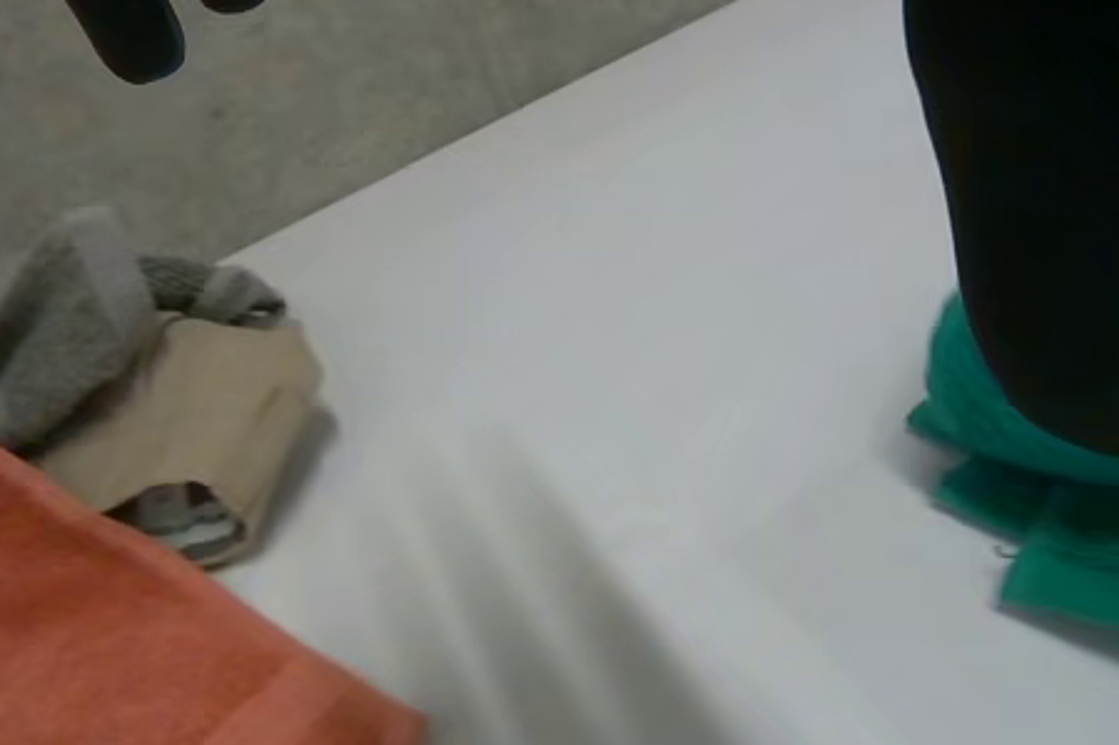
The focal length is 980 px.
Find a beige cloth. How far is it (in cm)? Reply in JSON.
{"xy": [183, 447], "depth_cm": 36.7}
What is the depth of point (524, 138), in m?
0.719
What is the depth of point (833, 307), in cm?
36.9
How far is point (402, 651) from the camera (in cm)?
30.0
